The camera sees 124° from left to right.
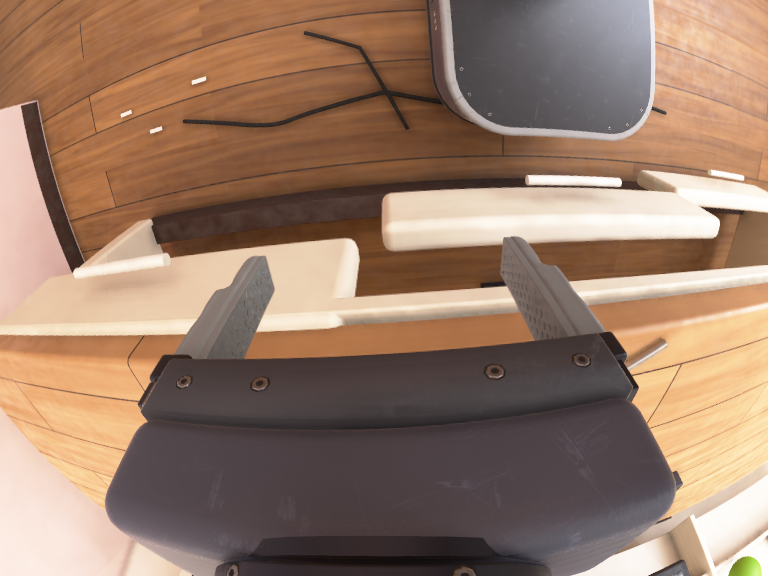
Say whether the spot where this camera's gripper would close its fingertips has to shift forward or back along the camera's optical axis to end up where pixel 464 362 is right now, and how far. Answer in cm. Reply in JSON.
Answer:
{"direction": "back", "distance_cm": 9.0}

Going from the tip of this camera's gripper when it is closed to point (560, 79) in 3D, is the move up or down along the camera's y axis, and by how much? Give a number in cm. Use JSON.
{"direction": "up", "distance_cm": 38.6}

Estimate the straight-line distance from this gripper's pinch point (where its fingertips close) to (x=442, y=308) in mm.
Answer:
147

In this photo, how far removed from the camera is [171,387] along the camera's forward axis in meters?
0.072

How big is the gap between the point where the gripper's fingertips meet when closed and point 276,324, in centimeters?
17.3

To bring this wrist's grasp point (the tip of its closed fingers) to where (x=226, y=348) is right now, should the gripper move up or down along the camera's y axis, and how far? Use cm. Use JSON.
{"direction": "down", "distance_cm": 3.3}

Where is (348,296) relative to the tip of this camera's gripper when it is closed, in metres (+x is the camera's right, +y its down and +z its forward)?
(-0.035, 0.020, 0.176)

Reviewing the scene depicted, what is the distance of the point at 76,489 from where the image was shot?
77.1 centimetres

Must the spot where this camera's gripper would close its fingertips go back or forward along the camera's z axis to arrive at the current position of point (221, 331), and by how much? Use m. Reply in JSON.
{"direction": "back", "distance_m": 0.051}

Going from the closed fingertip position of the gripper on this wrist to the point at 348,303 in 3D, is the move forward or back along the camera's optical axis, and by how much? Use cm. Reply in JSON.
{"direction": "forward", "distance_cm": 14.8}

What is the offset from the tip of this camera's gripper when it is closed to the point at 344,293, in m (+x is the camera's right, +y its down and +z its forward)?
(-0.038, 0.017, 0.172)

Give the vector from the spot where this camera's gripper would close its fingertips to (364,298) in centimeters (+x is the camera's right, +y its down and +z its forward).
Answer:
(-1.8, 2.1, 15.3)

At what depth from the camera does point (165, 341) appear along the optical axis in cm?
29.7

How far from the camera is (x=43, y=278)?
800 millimetres

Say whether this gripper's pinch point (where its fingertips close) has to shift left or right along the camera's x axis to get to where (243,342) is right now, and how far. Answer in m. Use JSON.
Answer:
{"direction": "left", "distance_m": 0.055}

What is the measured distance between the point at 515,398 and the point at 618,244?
1.203 metres

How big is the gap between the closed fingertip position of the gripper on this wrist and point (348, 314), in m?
0.146

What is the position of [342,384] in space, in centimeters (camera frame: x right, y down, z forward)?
(-0.9, 2.0, 7.1)

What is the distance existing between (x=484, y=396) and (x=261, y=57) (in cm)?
94.4
